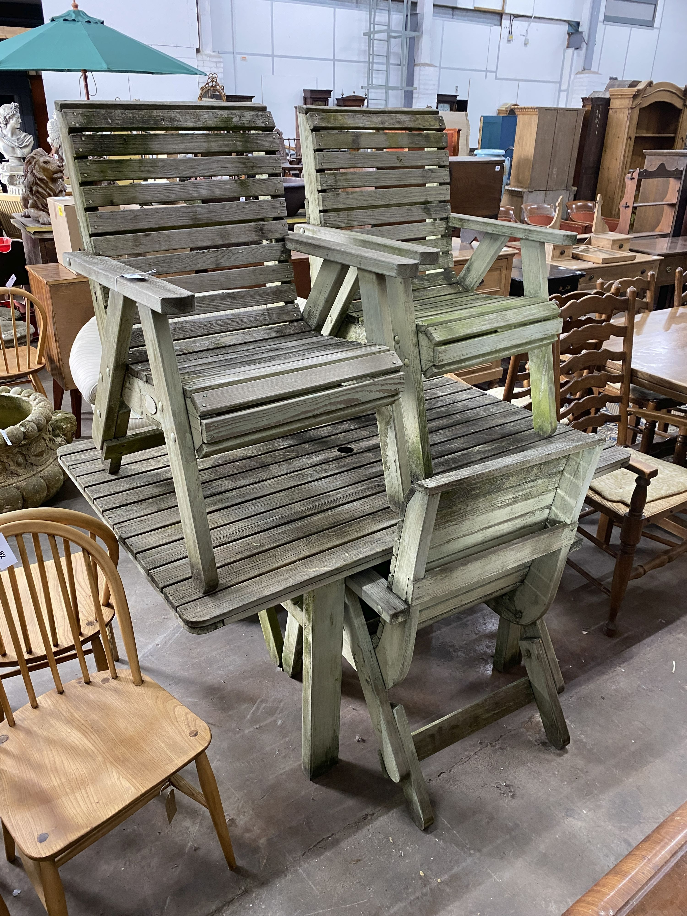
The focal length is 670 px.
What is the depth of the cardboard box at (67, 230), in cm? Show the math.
Edges: (51, 198), (63, 263)
Actual size: about 31.9 cm
Size in the image = sqrt((63 - 51)^2 + (263 - 198)^2) = 66 px
Depth = focal length * actual size / size in the image = 670 * 31.9 / 66 = 323.8 cm
